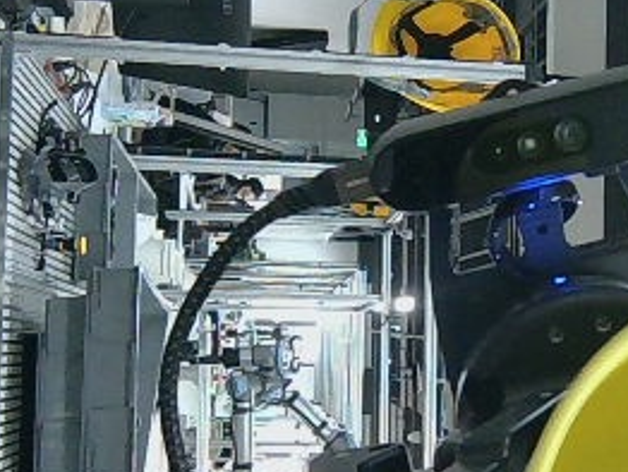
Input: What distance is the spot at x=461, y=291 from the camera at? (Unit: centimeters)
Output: The spot at x=461, y=291 sits about 30 cm away.
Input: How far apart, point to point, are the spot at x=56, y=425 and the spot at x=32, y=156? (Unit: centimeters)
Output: About 46 cm, straight-line.
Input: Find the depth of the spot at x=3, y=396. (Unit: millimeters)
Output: Roughly 1852 mm from the viewpoint.
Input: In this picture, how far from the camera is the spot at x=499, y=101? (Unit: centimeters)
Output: It's 29 cm away.
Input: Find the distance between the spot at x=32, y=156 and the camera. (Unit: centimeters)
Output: The spot at x=32, y=156 sits about 199 cm away.
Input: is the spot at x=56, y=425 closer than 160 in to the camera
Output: yes
